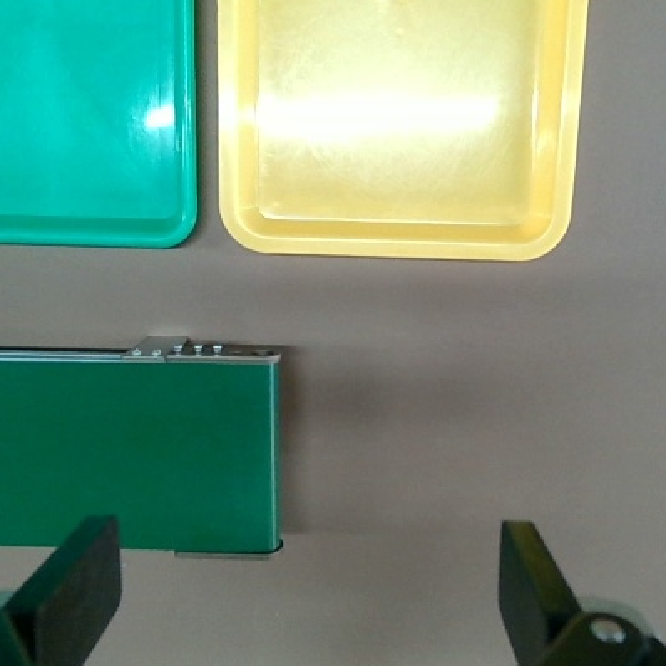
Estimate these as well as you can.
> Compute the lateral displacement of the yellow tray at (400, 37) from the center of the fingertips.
right: 1.8 inches
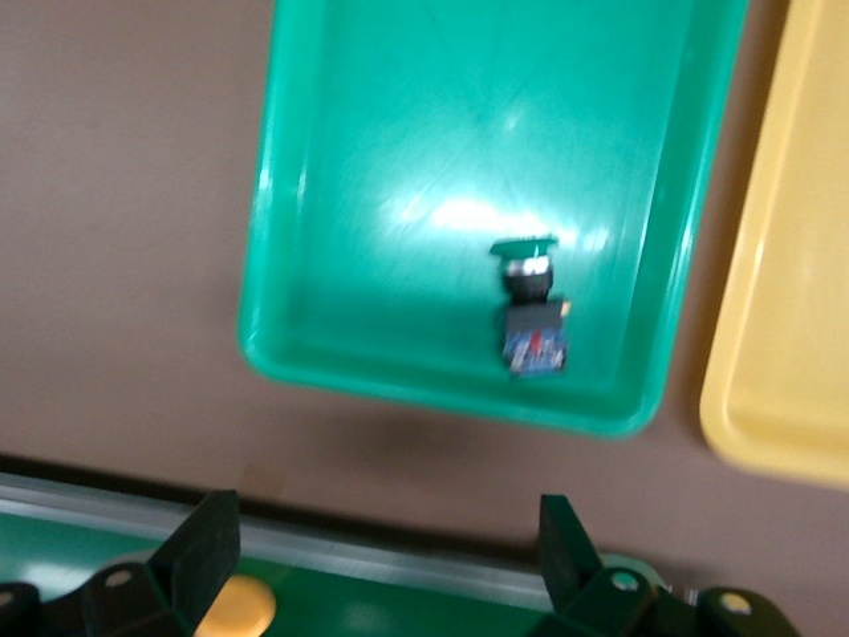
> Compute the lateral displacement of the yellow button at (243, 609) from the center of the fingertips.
left: 3.3 inches
